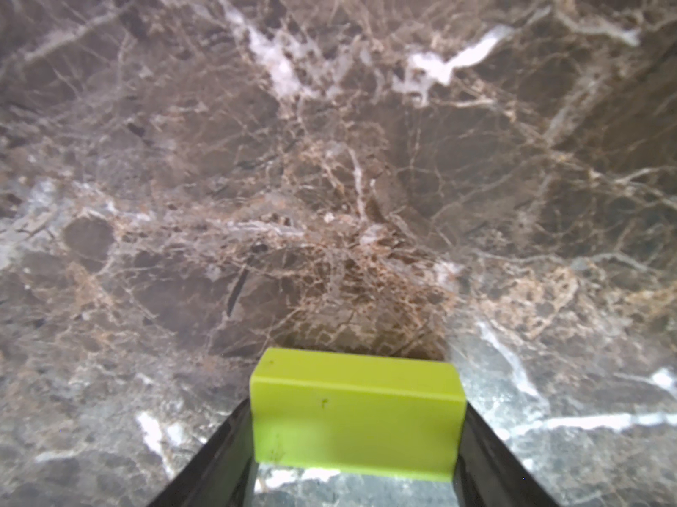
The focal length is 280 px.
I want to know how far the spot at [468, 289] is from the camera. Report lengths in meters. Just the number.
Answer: 0.086
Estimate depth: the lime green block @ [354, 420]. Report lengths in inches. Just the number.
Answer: 3.2
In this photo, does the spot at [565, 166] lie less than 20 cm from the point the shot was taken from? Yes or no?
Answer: yes
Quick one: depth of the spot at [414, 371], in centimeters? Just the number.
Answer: 8.4
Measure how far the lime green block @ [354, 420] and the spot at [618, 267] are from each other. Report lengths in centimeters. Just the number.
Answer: 9.0
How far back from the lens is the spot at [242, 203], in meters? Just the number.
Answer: 0.087
